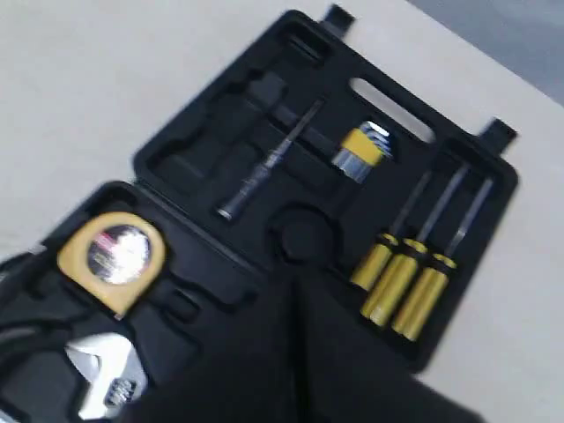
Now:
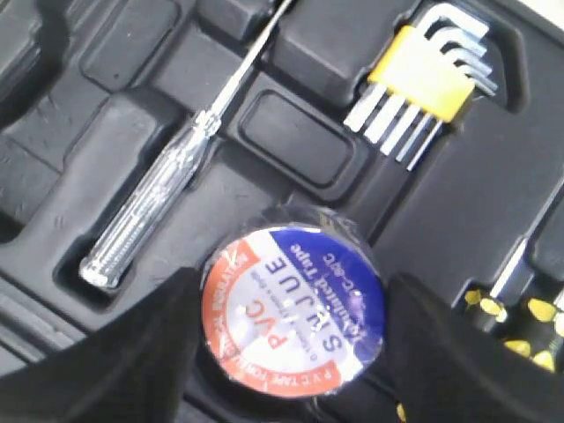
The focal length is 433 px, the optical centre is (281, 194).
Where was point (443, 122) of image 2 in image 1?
[372, 167]
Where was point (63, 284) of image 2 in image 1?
[213, 215]
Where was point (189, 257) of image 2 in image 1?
[268, 209]
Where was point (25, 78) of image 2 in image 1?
[195, 132]
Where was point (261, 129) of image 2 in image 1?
[294, 164]
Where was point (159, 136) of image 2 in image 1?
[256, 158]
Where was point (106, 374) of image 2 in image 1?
on the gripper
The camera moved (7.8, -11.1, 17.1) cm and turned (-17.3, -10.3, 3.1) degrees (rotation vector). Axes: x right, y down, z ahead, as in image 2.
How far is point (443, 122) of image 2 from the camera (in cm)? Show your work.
Same point in image 1: (372, 167)
Lens distortion: small
Corrected for the turn = (372, 167) rotated by (17.3, 10.3, -3.1) degrees = (462, 15)
Parallax in y = 15 − 122 = -107 px
Pixels from centre = 15 − 194 = -179 px
Depth = (focal length × move down − pixels from centre × move ahead) / parallax = (433 × (-11.1) − (-179) × 17.1) / (-107) = (-4806.3 − (-3060.9)) / (-107) = -1745.4 / (-107) = 16.3 cm
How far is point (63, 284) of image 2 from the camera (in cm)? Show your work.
Same point in image 1: (213, 215)
Lens distortion: small
Corrected for the turn = (213, 215) rotated by (17.3, 10.3, -3.1) degrees = (289, 84)
Parallax in x = 289 − 63 = 226 px
Pixels from centre = 289 − 281 = 8 px
Depth = (focal length × move right − pixels from centre × move ahead) / parallax = (433 × 7.8 − 8 × 17.1) / 226 = (3377.4 − 136.8) / 226 = 3240.6 / 226 = 14.3 cm
